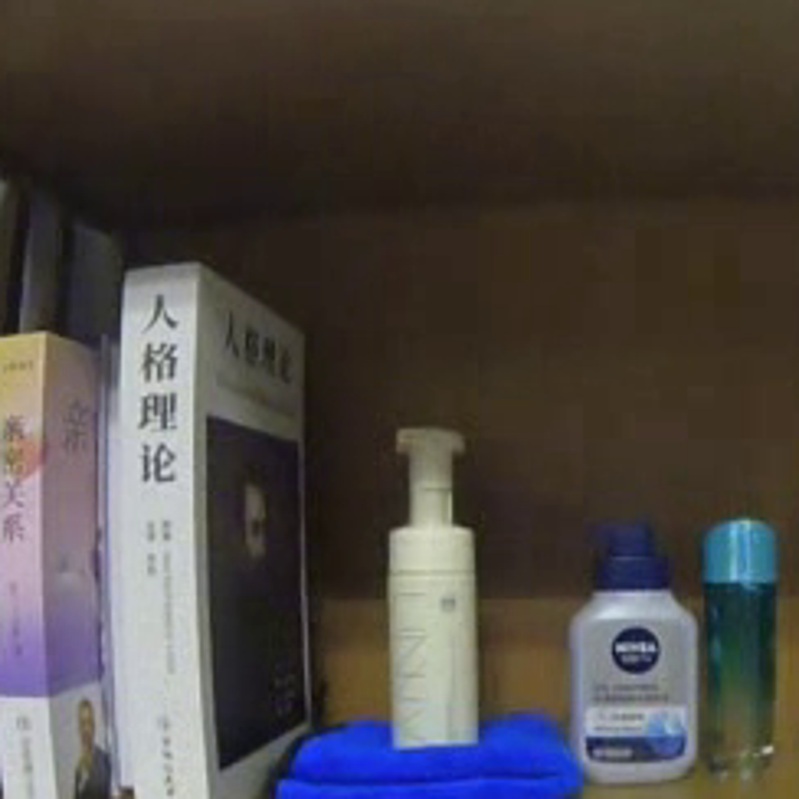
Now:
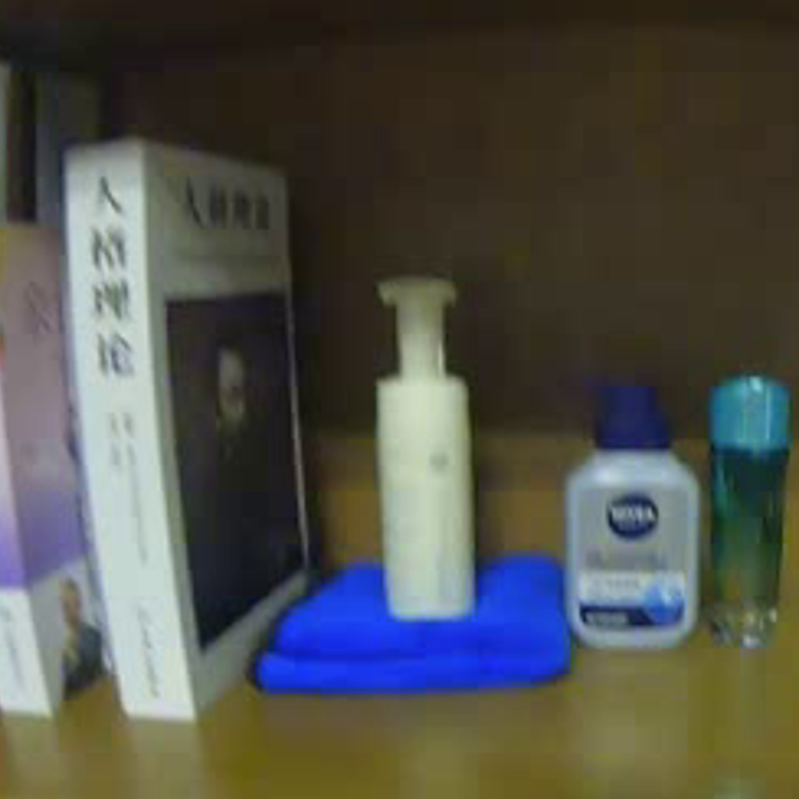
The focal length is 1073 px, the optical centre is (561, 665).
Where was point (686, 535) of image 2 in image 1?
[686, 668]
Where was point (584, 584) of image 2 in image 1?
[589, 718]
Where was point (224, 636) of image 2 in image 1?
[239, 763]
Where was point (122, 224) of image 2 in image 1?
[175, 339]
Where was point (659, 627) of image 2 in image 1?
[662, 758]
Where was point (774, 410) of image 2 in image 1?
[763, 548]
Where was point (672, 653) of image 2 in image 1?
[675, 783]
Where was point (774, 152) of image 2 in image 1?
[745, 323]
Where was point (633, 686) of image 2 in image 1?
out of view
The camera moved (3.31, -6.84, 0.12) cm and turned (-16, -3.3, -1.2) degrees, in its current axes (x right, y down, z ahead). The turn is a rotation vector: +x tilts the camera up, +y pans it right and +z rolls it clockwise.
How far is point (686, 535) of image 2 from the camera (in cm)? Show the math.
Match in image 1: (686, 668)
Lens distortion: too large to triangulate
Depth ≈ 47.2 cm
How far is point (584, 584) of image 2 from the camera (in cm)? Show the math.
Match in image 1: (589, 718)
Lens distortion: too large to triangulate
Depth ≈ 48.0 cm
